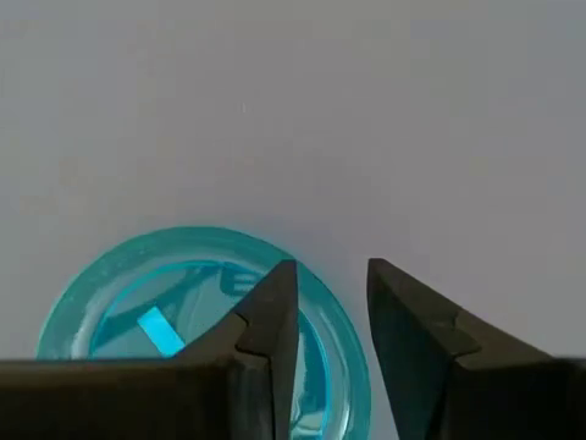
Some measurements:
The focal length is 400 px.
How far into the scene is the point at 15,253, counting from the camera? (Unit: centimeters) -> 20.0
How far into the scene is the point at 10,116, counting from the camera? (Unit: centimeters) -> 19.7
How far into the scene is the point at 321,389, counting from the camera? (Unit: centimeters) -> 18.6
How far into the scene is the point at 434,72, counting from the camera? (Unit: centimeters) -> 17.9
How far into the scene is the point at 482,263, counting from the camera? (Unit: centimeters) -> 18.0
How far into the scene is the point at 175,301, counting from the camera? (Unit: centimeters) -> 19.1
